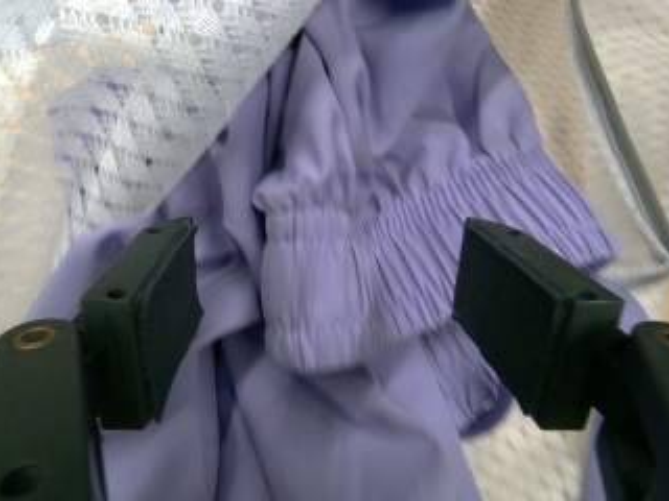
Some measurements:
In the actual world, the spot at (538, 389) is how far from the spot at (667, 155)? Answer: 19.9 cm
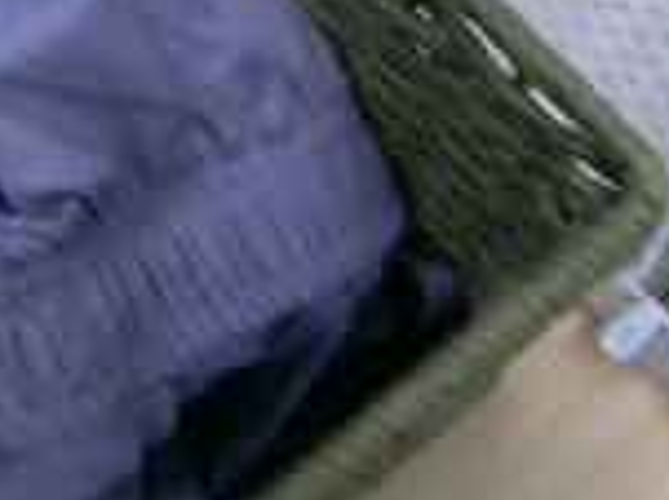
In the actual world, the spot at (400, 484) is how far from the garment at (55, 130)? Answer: 13.2 cm
